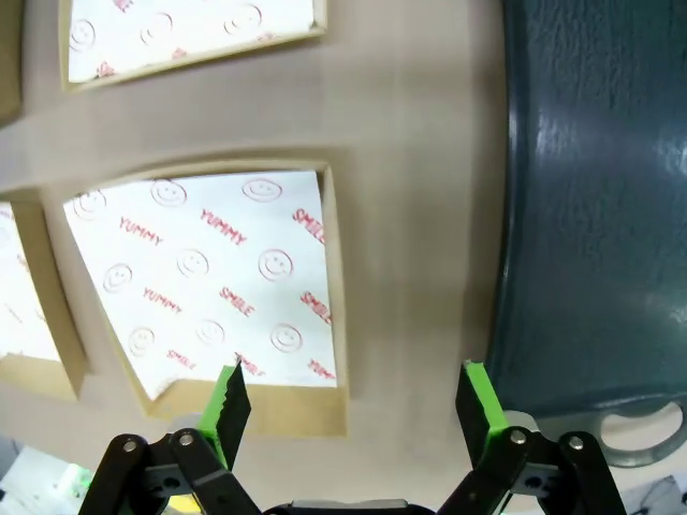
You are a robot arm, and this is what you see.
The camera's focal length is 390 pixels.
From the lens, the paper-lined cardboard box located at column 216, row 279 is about 198 mm away.
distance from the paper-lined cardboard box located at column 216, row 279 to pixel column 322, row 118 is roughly 99 mm
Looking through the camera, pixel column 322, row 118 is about 163 mm away.
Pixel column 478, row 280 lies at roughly 185 mm from the camera.
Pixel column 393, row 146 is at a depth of 166 mm.
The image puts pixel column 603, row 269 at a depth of 175 mm.
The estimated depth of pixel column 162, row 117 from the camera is 167 mm.
